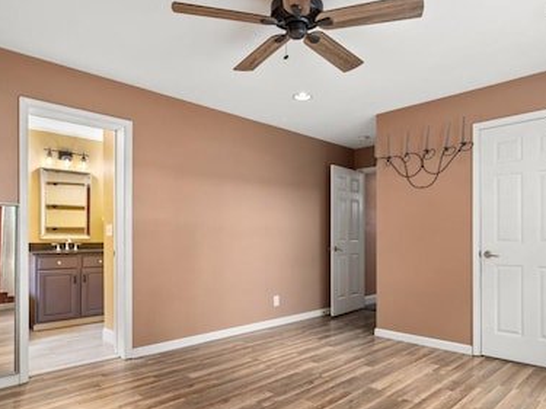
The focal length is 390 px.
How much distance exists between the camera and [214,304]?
4.36m

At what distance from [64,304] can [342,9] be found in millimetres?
4687

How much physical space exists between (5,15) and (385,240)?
3.93 m

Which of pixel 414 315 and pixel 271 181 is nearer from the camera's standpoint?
pixel 414 315

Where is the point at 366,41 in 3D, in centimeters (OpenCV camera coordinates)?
(69, -118, 296)

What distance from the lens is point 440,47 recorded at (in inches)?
120

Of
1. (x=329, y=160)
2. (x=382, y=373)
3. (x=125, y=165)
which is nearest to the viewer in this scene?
(x=382, y=373)

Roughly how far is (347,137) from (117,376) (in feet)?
14.1

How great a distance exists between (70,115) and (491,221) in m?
3.96

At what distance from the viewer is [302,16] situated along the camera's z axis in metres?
2.26

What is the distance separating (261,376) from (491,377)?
6.21ft

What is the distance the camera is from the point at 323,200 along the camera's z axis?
592cm

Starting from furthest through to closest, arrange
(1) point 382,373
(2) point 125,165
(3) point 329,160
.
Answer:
(3) point 329,160 → (2) point 125,165 → (1) point 382,373

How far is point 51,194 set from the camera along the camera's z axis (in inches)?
220

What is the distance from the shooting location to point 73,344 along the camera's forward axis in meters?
4.08

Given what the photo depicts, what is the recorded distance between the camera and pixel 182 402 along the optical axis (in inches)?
103

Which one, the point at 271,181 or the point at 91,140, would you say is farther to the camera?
the point at 91,140

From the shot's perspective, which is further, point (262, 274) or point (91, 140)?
point (91, 140)

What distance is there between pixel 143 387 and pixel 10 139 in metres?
2.21

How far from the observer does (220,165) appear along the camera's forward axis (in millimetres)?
4561

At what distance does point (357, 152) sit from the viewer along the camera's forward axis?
6458 mm

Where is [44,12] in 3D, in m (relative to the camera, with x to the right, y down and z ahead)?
(-1.48, -1.23, 2.66)

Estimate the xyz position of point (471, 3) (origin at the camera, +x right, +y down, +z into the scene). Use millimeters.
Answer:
(1235, -1232, 2525)
